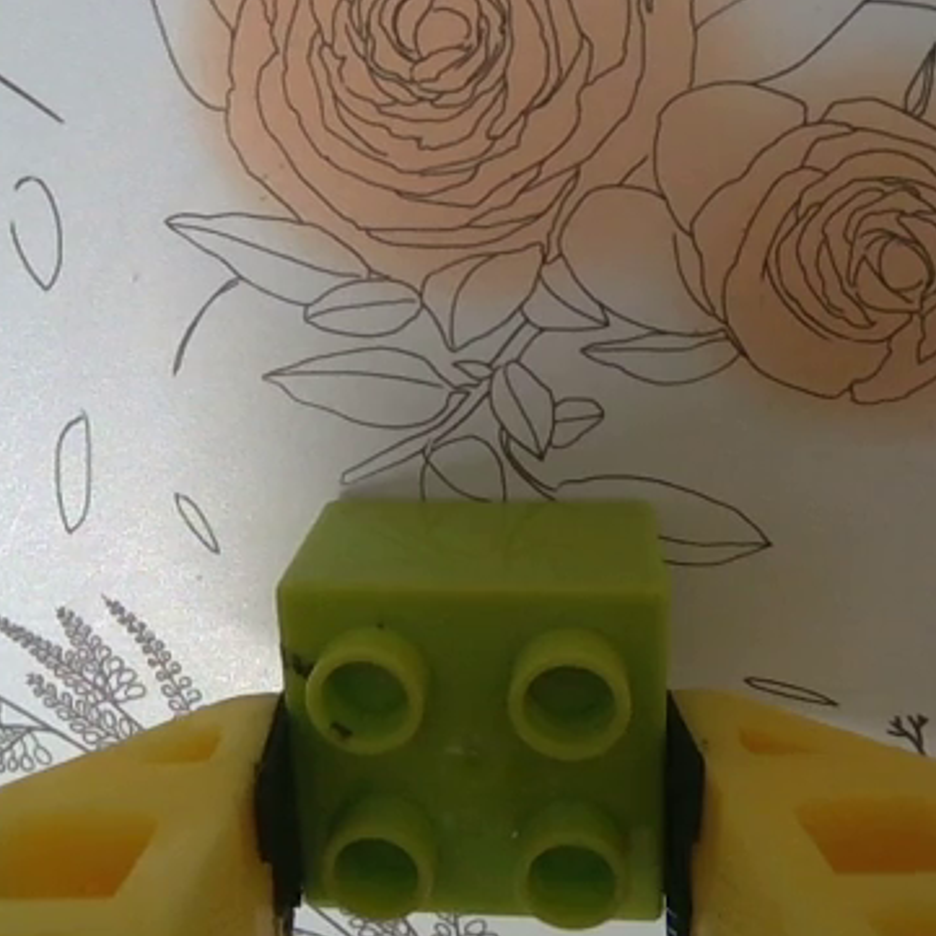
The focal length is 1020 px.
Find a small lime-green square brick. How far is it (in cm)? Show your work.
Position in the image: (473, 649)
Edge pixels: (470, 910), (474, 503)
Size in the image = √((474 - 470)² + (910 - 503)²) = 407 px
True size ≈ 3.6 cm
Distance from the camera = focal length × true size / size in the image = 1020 × 3.6 / 407 = 9.0 cm
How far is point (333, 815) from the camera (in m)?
0.088
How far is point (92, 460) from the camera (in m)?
0.103
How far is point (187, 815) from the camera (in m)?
0.069
